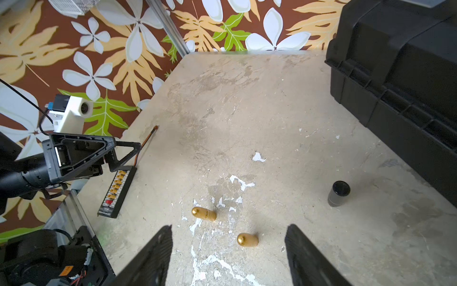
**Estimate the distance from the fingertips to the small black cylinder at <340, 191>. Answer in mm.**
193 mm

**Is the target, the black toolbox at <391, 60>, left or right of where the fingers are?**
right

**What's the camera's distance to the black toolbox? Answer in mm.**
197 mm

**Per the end effector's camera, does it need to go up or down to point at the black toolbox?**
up

